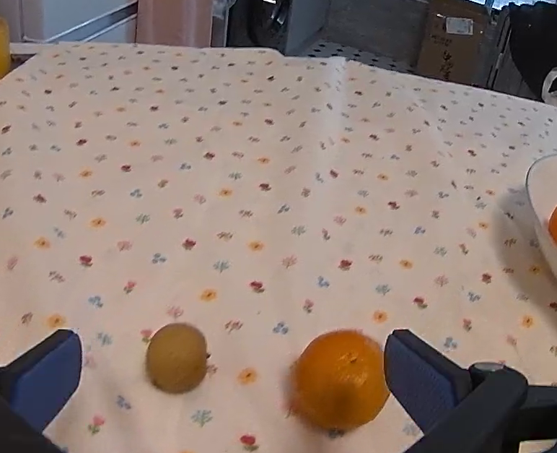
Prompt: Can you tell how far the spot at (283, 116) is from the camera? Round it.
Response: Around 16 inches

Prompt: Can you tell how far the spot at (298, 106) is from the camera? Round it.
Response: Around 17 inches

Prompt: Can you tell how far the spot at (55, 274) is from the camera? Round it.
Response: Around 9 inches

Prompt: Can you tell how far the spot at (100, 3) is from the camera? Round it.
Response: Around 39 inches

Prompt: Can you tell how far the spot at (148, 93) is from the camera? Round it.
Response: Around 16 inches

